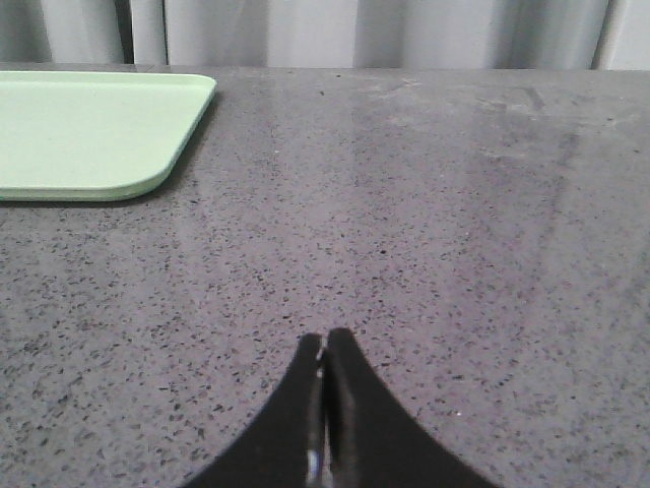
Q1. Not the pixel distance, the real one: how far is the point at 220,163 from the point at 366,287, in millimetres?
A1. My estimate is 173 millimetres.

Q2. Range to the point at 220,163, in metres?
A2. It's 0.363 metres away.

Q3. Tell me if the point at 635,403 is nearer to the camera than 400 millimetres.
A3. Yes.

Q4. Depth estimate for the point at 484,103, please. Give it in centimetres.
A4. Looks like 49.8 centimetres.

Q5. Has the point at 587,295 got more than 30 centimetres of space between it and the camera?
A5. No.

